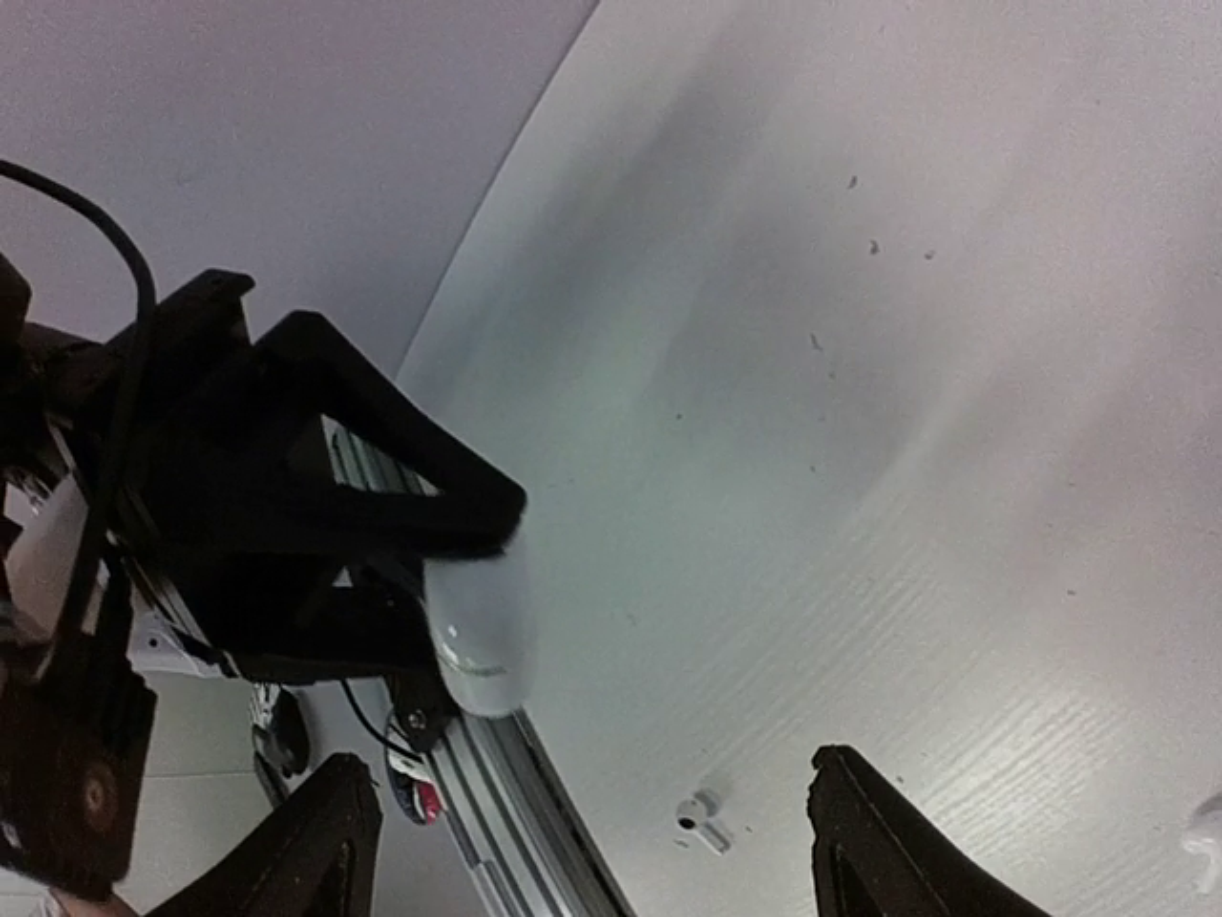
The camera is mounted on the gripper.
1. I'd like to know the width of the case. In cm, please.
Roughly 2.1 cm.
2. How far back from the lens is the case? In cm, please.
12.6 cm from the camera.
